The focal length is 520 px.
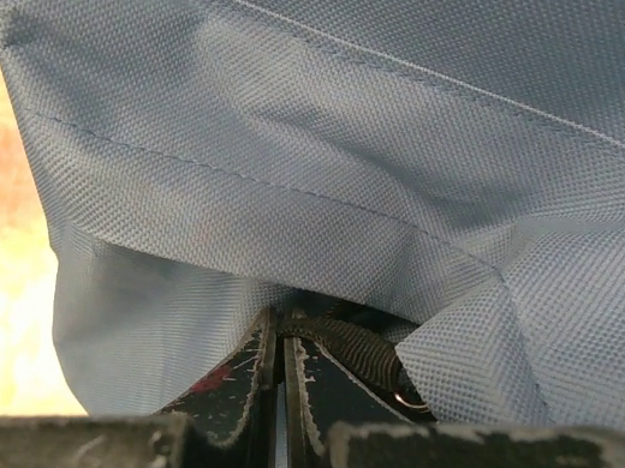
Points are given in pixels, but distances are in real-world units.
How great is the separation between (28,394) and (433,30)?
282 millimetres

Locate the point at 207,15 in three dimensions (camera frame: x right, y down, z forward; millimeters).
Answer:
(-24, -51, 120)

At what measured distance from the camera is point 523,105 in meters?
0.118

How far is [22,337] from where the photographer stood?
296 millimetres

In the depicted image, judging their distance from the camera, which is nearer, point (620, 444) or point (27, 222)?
point (620, 444)

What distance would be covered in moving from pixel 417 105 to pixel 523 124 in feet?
0.079

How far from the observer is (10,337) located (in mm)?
296

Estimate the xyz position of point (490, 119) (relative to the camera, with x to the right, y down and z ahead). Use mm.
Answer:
(40, -26, 120)

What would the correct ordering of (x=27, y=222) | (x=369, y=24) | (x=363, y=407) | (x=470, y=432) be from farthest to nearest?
(x=27, y=222) → (x=369, y=24) → (x=363, y=407) → (x=470, y=432)

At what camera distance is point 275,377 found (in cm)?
10.3

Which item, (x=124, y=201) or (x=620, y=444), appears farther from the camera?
(x=124, y=201)

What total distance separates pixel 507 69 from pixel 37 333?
289 millimetres

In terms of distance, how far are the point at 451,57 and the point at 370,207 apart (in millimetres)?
39

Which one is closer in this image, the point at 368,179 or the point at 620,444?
the point at 620,444

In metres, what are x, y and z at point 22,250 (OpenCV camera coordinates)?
(-0.186, 0.010, 0.324)

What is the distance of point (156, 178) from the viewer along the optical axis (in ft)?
0.416

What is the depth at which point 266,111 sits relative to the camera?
125mm

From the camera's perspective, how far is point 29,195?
1.128 ft

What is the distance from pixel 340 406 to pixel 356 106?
0.229 ft

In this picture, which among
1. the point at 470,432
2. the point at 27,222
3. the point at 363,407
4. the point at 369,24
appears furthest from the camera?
the point at 27,222

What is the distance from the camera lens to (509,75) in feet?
0.381

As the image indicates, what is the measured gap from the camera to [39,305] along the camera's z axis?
0.305 metres

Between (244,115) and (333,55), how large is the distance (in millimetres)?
25
